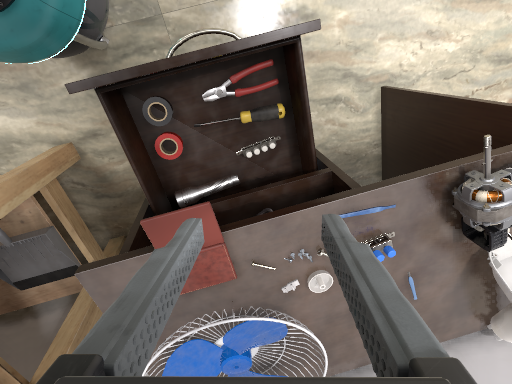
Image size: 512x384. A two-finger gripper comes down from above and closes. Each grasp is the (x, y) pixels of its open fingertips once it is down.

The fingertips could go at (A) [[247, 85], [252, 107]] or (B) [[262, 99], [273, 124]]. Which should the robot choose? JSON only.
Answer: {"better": "B", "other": "finger_hits_object"}

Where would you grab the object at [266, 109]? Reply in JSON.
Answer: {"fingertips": [[251, 103], [256, 125]]}

